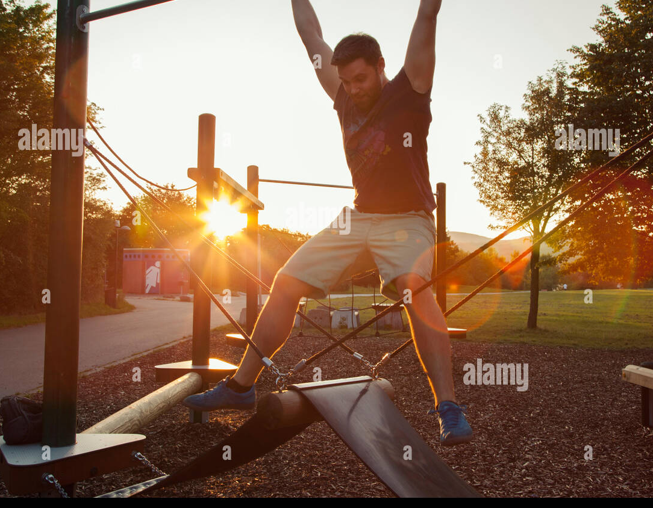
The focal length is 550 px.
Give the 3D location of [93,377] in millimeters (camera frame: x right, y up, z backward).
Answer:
(-3145, -1658, -7421)

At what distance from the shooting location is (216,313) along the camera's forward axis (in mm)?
21798

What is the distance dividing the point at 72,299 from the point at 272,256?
19.5 meters

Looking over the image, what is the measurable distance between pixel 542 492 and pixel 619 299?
38.7 metres

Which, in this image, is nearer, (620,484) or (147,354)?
(620,484)

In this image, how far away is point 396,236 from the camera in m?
2.82

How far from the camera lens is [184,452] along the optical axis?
4369 millimetres

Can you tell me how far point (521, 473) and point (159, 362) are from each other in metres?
6.21

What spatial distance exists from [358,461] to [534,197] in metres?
12.9

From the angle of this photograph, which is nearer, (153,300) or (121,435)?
(121,435)

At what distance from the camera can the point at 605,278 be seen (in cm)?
1414

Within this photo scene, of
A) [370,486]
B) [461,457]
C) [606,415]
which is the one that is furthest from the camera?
[606,415]

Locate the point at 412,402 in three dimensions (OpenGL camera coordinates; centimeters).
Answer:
(96, -165, -620)

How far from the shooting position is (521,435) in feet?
16.4

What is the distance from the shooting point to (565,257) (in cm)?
1531

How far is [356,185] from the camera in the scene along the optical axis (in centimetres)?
306

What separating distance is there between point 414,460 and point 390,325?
13.4 meters

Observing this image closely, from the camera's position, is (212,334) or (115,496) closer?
(115,496)

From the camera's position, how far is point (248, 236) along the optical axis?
21.8ft

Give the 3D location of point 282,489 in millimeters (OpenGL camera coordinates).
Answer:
(-289, -1532, -3619)

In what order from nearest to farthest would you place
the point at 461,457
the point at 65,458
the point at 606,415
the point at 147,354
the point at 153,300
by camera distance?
the point at 65,458 → the point at 461,457 → the point at 606,415 → the point at 147,354 → the point at 153,300

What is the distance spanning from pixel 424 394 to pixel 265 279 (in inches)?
661

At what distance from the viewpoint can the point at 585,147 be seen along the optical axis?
13643 mm
